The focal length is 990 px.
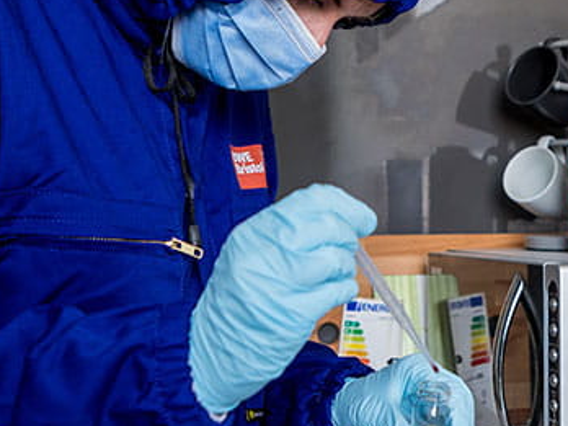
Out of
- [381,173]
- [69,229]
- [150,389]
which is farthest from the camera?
[381,173]

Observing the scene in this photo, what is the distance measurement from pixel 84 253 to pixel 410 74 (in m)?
1.09

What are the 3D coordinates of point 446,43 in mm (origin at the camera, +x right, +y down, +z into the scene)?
(299, -311, 1805)

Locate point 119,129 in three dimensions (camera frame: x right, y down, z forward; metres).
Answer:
(-0.14, -0.07, 0.85)

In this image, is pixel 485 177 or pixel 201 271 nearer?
pixel 201 271

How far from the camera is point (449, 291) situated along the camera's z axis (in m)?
1.62

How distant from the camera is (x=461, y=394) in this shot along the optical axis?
92 cm

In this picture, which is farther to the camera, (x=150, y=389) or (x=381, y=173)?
(x=381, y=173)

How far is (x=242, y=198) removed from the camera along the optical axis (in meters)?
0.98

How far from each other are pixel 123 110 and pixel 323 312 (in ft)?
0.88

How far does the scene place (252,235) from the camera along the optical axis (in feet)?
2.35

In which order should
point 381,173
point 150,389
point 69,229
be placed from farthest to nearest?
point 381,173 > point 69,229 > point 150,389

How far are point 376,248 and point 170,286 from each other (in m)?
0.91

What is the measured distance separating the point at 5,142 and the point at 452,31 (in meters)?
1.17

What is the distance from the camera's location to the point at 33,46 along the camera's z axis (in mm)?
827

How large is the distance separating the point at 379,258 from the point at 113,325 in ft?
3.50

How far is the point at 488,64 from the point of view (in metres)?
1.82

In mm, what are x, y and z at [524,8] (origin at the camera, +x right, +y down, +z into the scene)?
(452, -383, 1836)

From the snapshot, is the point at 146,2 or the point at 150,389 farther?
the point at 146,2

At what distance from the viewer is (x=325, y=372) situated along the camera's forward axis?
1092mm

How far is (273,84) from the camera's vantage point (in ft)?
3.00

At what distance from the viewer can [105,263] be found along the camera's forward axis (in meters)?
0.83

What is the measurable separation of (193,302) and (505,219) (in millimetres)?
1061
